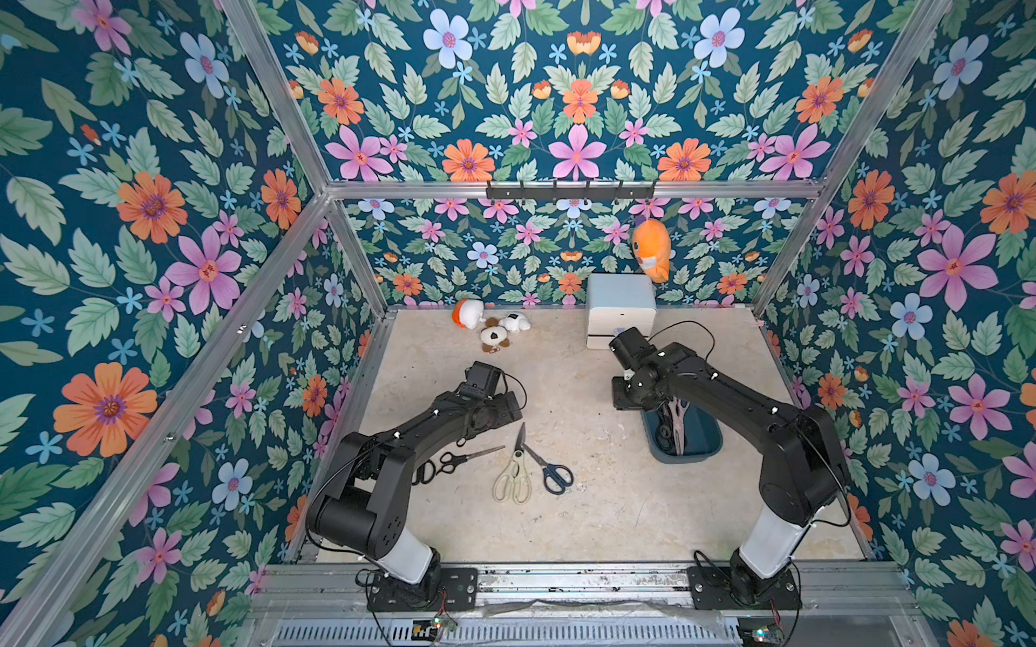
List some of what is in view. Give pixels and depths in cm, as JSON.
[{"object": "blue handled scissors", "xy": [556, 477], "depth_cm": 89.2}, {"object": "white brown plush dog", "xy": [493, 336], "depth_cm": 111.3}, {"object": "cream kitchen scissors", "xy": [515, 484], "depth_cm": 87.8}, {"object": "metal front rail", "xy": [306, 604], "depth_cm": 74.0}, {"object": "black scissors pointing right", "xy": [448, 461], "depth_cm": 91.7}]
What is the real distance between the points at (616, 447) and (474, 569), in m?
0.40
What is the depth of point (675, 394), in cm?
63.3
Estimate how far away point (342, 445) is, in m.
0.48
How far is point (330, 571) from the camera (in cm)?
78.3
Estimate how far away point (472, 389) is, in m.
0.74
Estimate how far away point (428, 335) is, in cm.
117.6
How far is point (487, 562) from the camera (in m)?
0.79
